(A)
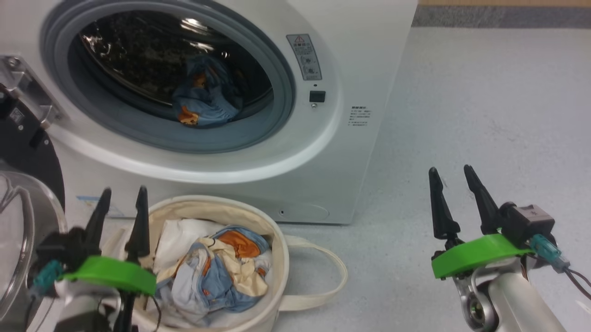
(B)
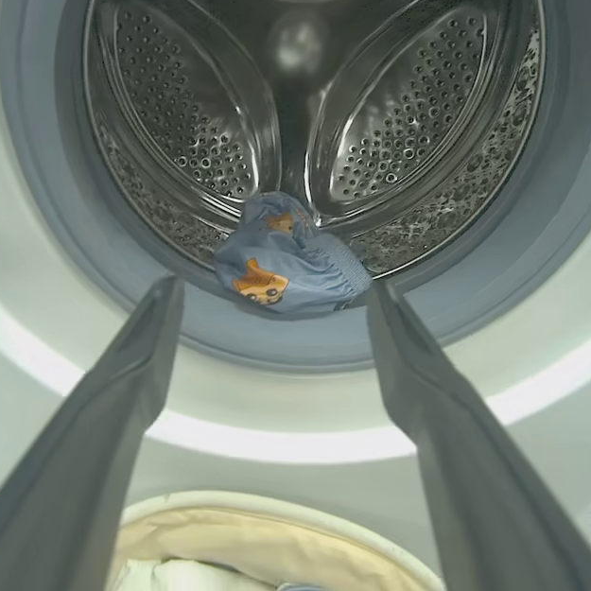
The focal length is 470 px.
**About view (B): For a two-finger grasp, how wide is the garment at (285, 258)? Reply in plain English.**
Around 4.5 inches across.

